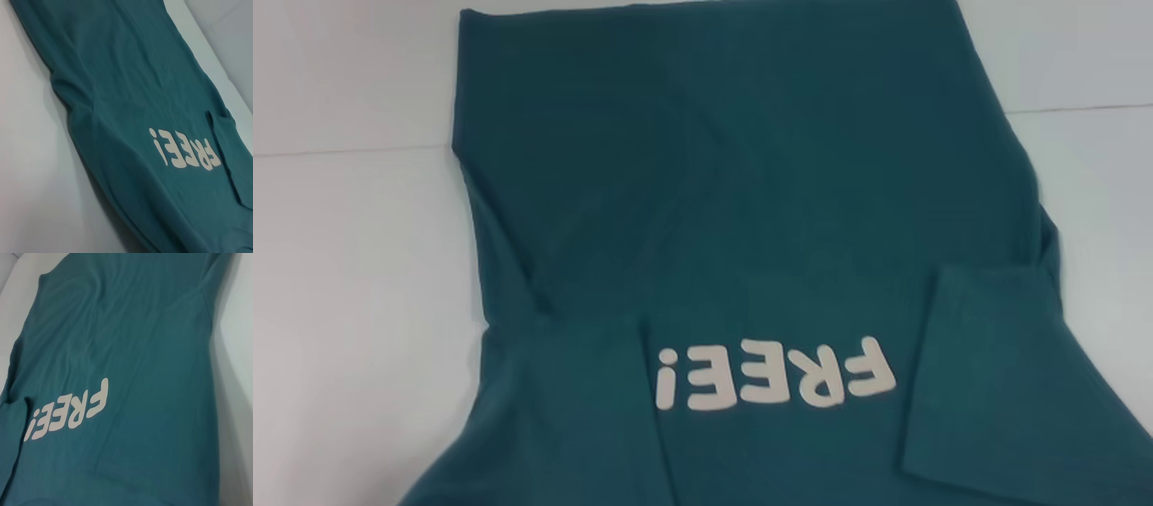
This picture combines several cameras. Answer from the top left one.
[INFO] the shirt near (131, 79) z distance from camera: 16.0 in
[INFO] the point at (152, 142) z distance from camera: 14.3 in
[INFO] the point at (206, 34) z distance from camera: 40.2 in
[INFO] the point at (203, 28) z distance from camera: 40.5 in
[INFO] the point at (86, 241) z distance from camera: 8.7 in
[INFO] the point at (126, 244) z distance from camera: 9.7 in
